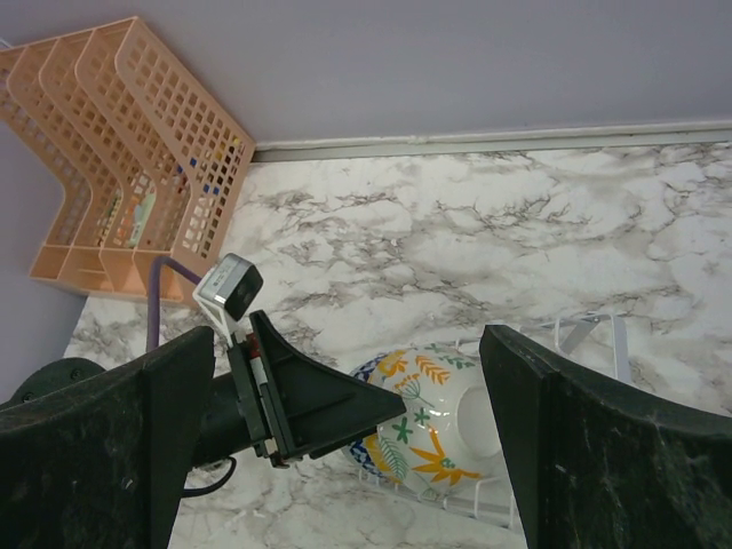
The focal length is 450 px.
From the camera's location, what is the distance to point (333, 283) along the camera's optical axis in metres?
0.647

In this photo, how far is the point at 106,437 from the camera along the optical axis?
0.284ft

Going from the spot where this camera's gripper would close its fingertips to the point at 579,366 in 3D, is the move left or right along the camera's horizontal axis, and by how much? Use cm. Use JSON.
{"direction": "right", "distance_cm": 5.5}

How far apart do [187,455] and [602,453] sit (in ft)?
0.343

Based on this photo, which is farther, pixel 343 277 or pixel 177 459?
pixel 343 277

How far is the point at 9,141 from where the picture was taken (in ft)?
2.436

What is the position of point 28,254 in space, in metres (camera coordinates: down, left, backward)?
(-0.039, 0.597, -0.781)

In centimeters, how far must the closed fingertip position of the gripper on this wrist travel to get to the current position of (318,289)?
50.6

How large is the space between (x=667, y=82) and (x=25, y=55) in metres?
0.882

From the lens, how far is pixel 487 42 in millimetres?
509

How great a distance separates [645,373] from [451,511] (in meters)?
0.251

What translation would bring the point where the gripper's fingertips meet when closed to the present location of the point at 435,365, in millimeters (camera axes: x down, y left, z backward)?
(50, -59, -199)

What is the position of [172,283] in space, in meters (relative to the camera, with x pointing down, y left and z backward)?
(0.011, 0.324, -0.743)

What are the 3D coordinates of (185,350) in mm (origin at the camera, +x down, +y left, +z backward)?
(21, 51, -125)

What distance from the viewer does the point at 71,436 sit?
0.076 meters

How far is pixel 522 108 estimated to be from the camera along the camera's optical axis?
58.9cm

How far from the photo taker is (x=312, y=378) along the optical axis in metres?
0.305

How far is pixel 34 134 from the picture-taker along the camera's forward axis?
76.7 centimetres

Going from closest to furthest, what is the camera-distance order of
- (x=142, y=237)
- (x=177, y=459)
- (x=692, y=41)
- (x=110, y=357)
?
(x=177, y=459) → (x=692, y=41) → (x=142, y=237) → (x=110, y=357)

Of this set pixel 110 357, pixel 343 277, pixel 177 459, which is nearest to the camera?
pixel 177 459

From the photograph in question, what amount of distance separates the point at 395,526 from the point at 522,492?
0.444 meters

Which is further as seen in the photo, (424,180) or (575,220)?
(424,180)

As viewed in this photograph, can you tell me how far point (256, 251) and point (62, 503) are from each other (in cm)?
66.7

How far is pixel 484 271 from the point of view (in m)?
0.569

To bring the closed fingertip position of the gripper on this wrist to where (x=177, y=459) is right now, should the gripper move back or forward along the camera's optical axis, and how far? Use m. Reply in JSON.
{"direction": "back", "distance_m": 0.031}

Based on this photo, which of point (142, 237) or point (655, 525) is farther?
point (142, 237)

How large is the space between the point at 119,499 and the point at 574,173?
603 mm
